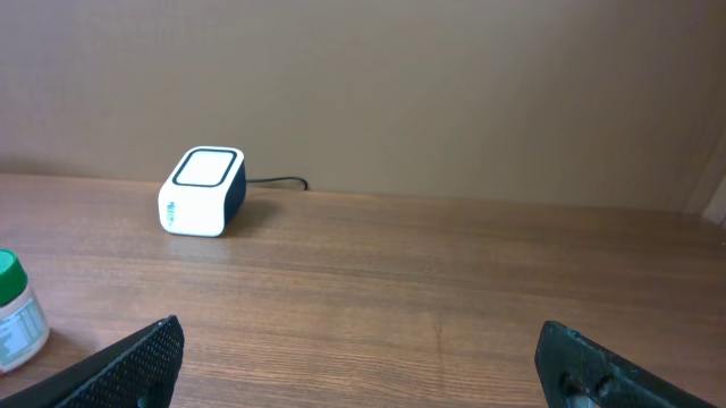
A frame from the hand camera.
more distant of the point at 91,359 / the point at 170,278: the point at 170,278
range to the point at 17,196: 58.1 cm
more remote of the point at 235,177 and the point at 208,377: the point at 235,177
